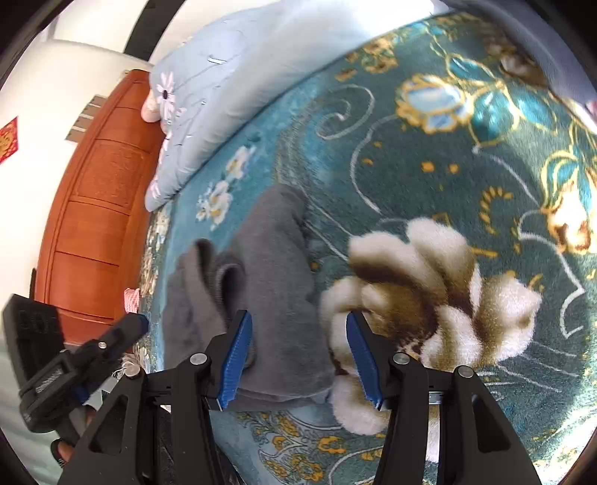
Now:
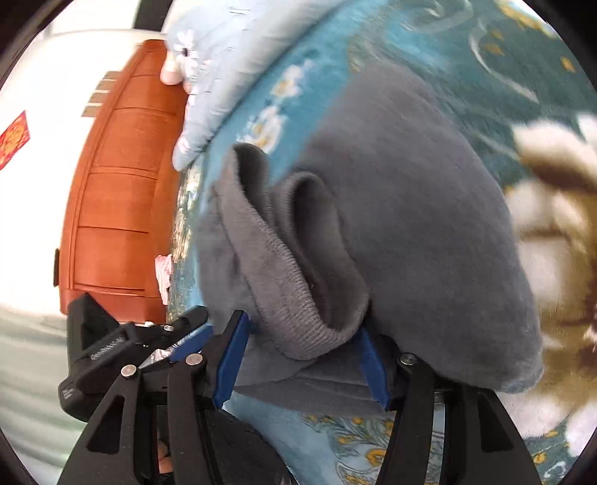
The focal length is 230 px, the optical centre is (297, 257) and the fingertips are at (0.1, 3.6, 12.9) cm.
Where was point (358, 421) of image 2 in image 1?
[265, 416]
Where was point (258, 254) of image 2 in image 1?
[205, 313]
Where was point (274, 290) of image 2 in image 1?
[208, 334]
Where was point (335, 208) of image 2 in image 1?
[246, 288]
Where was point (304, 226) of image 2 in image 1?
[229, 299]
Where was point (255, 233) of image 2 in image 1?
[204, 299]
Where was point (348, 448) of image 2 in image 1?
[262, 437]
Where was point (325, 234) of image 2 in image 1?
[239, 305]
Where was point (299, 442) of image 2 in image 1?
[236, 439]
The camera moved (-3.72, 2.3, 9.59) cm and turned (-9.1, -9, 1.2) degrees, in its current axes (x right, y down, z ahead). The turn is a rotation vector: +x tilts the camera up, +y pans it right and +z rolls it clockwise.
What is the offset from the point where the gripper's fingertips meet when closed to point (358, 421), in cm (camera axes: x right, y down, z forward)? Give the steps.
Same point in image 1: (265, 416)
Lens distortion: too large to triangulate
Estimated depth ≈ 11.3 cm
Right of the camera ≈ 3.8 cm
Down from the camera ≈ 10.3 cm
Offset = (right, down, depth) − fingertips = (3.8, 10.3, 11.3) − (0.1, 3.6, 12.9) = (3.7, 6.7, -1.6) cm
Is that point where the fingertips would close? no
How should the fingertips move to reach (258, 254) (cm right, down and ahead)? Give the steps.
Same point in image 1: (205, 313)
Lens distortion: too large to triangulate
Estimated depth ≈ 11.3 cm
Right of the camera = (x − centre x) × depth ÷ focal length = (258 − 297) × 11.3 ÷ 230 = -1.9 cm
Down from the camera = (y − centre y) × depth ÷ focal length = (254 − 257) × 11.3 ÷ 230 = -0.1 cm
Offset = (right, down, depth) − fingertips = (-1.9, -0.1, 11.3) − (0.1, 3.6, 12.9) = (-2.0, -3.7, -1.6) cm
Is that point where the fingertips would close? no
